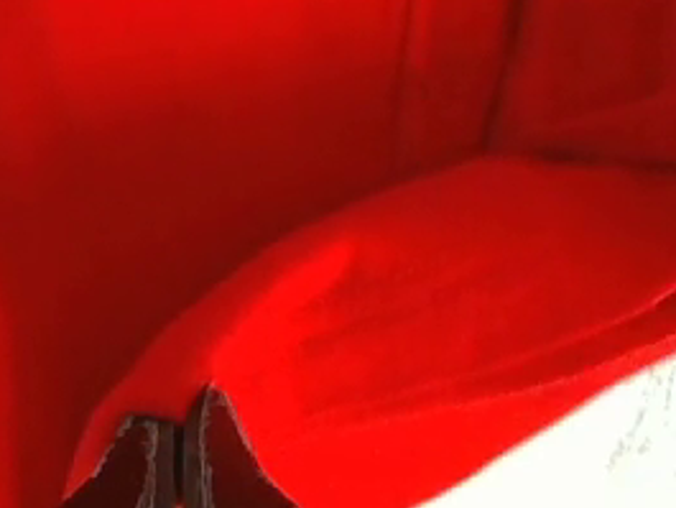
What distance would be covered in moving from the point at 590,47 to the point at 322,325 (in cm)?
11.7

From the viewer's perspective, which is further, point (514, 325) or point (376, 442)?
point (376, 442)

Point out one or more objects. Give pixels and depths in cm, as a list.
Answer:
- lifted hem [508, 312]: 18.7 cm

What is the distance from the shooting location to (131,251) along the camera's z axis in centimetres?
18.7

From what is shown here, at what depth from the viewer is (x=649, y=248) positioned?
197mm

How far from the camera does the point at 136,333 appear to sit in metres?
0.195

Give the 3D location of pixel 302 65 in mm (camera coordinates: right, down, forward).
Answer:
(-8, -37, 200)

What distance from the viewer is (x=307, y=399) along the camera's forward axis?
6.89 inches

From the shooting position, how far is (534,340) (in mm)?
185

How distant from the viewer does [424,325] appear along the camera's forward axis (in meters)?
0.183

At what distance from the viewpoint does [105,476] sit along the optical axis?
104mm

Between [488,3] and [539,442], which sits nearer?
[488,3]

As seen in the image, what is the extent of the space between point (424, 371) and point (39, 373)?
0.071 meters

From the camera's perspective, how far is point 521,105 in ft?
0.795

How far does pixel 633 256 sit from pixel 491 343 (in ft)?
0.111

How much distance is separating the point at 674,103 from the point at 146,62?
107 mm

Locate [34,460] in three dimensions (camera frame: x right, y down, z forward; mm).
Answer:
(-60, 41, 192)

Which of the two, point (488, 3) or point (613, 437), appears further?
point (613, 437)
